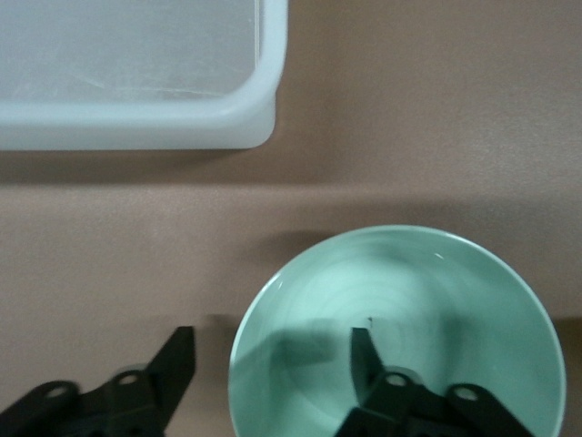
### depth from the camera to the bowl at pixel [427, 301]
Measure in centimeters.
16.7 cm

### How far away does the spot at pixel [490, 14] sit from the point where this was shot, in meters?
0.159 m

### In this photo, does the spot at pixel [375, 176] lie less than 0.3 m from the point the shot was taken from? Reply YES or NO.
YES

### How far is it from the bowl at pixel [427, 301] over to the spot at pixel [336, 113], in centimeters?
9.8 cm

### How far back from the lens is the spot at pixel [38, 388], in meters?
0.103 m

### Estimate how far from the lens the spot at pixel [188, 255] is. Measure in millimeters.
168 mm

